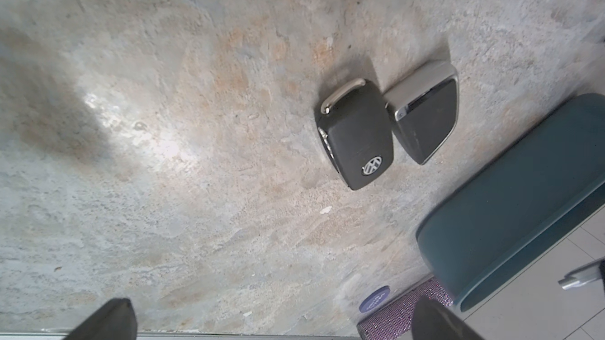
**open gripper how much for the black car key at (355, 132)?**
3.4 centimetres.

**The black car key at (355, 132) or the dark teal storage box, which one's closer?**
The black car key.

